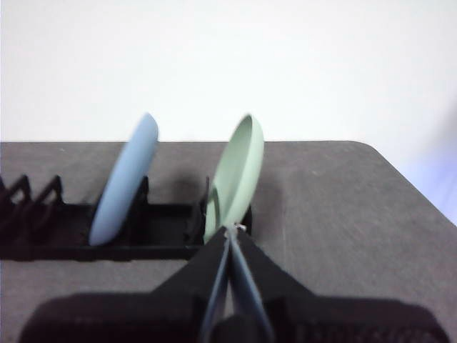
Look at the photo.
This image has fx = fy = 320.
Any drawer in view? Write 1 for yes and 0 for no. 0
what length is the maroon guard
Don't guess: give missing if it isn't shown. missing
Point to the blue plate. Don't guess: give missing if it isn't shown. column 128, row 179
